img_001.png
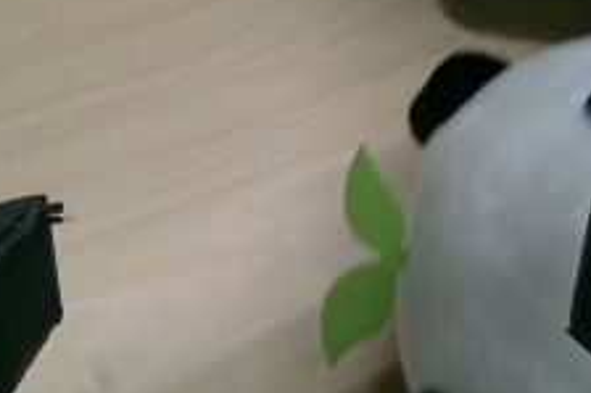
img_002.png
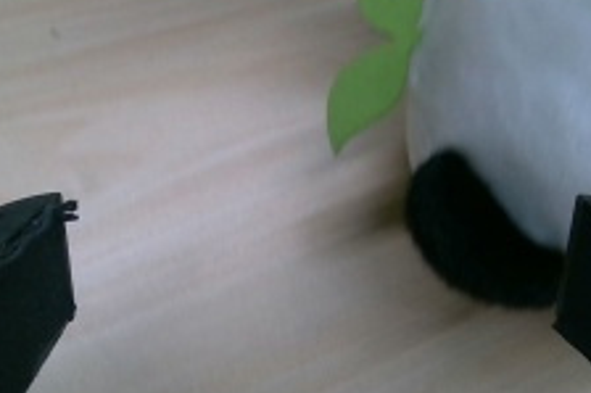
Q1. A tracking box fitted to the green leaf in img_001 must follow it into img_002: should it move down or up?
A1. Up

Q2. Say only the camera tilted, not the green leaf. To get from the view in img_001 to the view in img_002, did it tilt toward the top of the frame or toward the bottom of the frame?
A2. Toward the bottom of the frame

